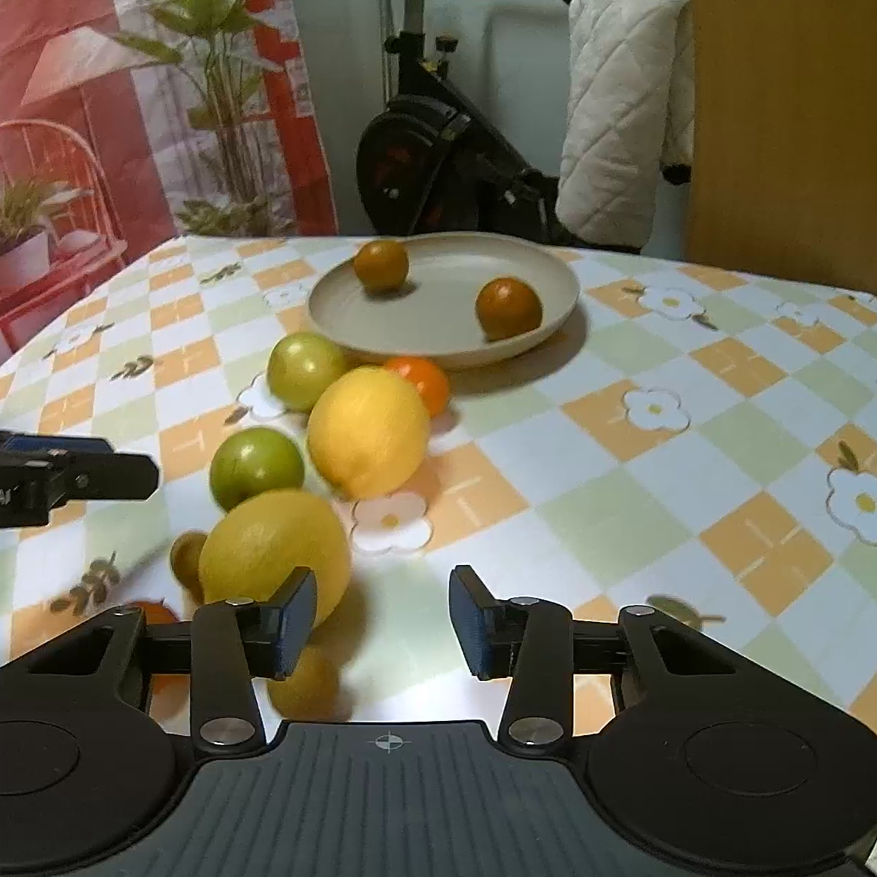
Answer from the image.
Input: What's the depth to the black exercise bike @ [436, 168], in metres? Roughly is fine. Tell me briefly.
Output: The depth of the black exercise bike @ [436, 168] is 1.13 m.
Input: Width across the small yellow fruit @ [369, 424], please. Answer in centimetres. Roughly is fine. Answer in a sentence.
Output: A gripper closing on the small yellow fruit @ [369, 424] needs an opening of about 5 cm.
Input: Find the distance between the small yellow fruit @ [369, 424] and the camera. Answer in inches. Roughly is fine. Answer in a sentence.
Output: From the viewpoint of this photo, the small yellow fruit @ [369, 424] is 9 in away.
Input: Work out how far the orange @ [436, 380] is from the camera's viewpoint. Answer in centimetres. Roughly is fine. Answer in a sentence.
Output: Seen from the camera, the orange @ [436, 380] lies at a depth of 28 cm.
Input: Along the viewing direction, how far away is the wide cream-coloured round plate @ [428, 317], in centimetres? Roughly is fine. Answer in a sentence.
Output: The wide cream-coloured round plate @ [428, 317] has a depth from the camera of 37 cm.
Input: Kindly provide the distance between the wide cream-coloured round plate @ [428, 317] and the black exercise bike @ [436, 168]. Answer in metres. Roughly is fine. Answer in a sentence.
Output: In the real scene, the wide cream-coloured round plate @ [428, 317] and the black exercise bike @ [436, 168] are separated by 0.97 m, point to point.
